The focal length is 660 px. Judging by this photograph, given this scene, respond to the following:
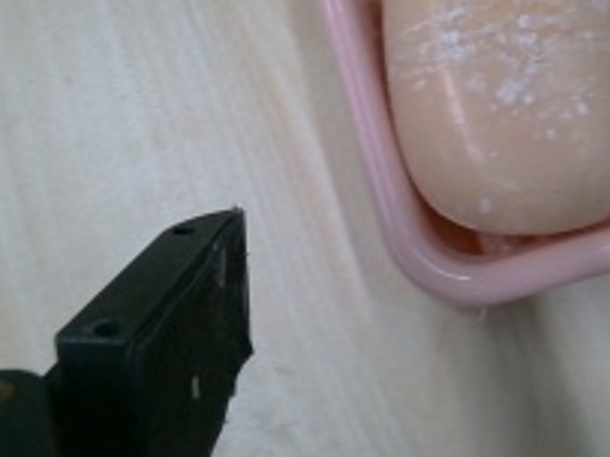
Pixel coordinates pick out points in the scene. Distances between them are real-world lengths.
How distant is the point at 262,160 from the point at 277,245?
0.023 metres

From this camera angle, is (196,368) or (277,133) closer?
(196,368)

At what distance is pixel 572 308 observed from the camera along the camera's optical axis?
0.506 ft

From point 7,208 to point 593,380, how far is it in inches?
6.33

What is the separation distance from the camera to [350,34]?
139 millimetres

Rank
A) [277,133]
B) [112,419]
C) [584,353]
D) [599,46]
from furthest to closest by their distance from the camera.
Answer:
[277,133] > [584,353] > [599,46] > [112,419]

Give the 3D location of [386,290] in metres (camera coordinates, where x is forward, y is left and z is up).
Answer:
(0.165, -0.021, -0.016)

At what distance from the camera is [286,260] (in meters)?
0.172

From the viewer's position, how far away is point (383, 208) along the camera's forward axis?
135 millimetres

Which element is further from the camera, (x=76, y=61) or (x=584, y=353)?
(x=76, y=61)

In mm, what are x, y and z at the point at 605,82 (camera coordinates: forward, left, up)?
(116, -57, 28)

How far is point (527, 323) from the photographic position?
0.157 meters

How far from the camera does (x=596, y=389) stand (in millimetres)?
152

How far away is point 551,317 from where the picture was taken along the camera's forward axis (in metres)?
0.155

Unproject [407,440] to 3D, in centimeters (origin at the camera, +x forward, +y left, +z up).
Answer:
(16.1, -2.6, -5.2)

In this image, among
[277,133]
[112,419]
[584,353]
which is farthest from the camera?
[277,133]

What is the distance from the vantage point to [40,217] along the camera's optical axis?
18.9 centimetres

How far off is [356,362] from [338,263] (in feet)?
0.083

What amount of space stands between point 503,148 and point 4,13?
0.151 meters

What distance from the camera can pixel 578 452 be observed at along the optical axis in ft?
0.497

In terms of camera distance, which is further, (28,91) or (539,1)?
(28,91)

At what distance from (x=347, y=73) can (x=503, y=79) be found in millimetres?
35
